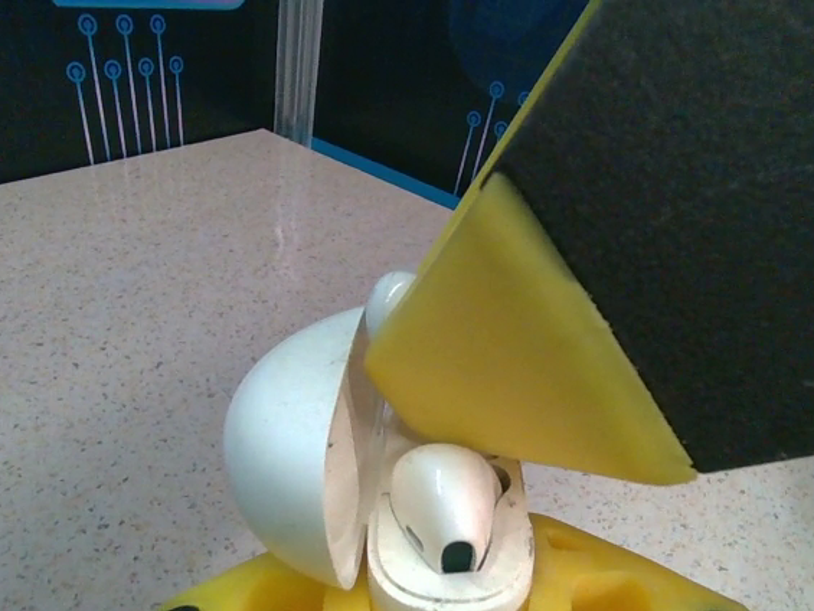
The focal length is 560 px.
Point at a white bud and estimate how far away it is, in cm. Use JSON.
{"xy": [444, 505], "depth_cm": 6.3}
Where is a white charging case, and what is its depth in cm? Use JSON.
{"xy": [290, 433], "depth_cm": 6.1}
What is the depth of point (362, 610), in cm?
6.3
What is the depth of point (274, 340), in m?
0.405
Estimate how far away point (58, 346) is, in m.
0.355
